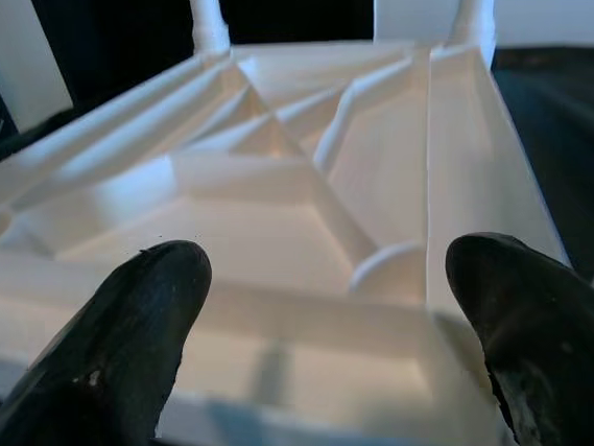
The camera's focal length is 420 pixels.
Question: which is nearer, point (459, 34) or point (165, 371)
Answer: Point (165, 371)

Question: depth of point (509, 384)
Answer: About 76 mm

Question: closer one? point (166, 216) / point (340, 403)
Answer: Point (340, 403)

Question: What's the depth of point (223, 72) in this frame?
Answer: About 482 mm

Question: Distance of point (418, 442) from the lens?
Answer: About 115 mm

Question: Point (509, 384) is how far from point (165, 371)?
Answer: About 63 mm

